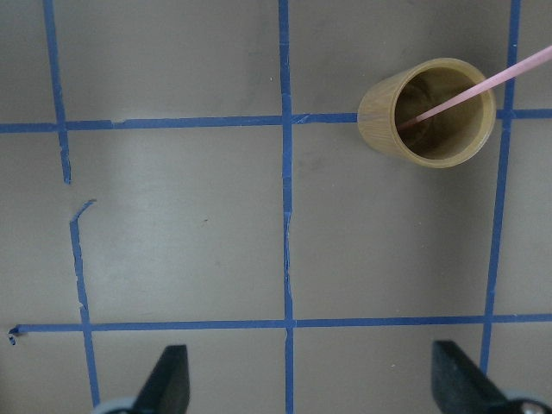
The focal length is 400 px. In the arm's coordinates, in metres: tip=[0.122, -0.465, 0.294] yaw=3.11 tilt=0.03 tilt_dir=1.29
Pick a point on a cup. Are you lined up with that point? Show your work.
Cup: at (445, 140)
Going straight down, the gripper lands at: (290, 221)
Error right in the picture ≈ 0.145 m
Error up in the picture ≈ 0.088 m
Picture right, in the arm's axes = (cos(yaw), sin(yaw)) = (cos(3.11), sin(3.11)) = (-1.000, 0.032)
Picture up, in the arm's axes = (-sin(yaw), cos(yaw)) = (-0.032, -1.000)
Move = error right × picture right + error up × picture up = 0.145 × (-1.000, 0.032) + 0.088 × (-0.032, -1.000) = (-0.148, -0.083) m
Goal = tip + move = (0.122, -0.465) + (-0.148, -0.083) = (-0.026, -0.548) m
Distance to move = √((-0.148)² + (-0.083)²) = 0.170 m
Lined up (within 0.02 m)? 0.170 ≥ 0.02, so no
